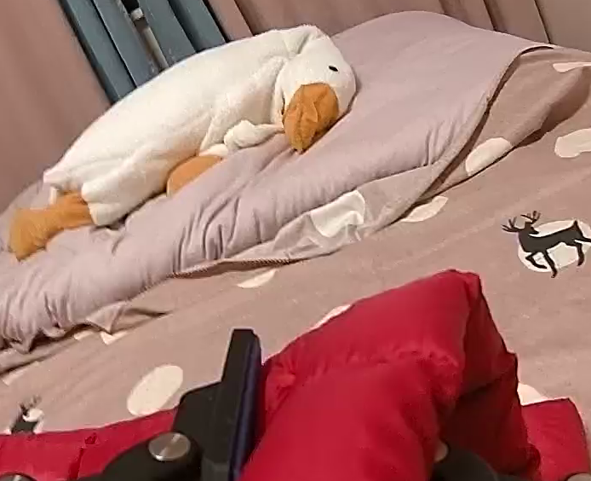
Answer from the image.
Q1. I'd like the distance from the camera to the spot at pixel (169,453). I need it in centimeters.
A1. 8.0cm

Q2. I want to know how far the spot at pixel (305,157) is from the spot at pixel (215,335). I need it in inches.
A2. 12.7in

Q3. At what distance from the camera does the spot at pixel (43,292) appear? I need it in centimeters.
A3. 71.5cm

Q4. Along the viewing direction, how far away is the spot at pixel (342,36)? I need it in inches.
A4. 48.2in

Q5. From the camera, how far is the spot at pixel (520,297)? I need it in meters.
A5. 0.383m

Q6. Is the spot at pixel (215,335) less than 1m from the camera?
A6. Yes

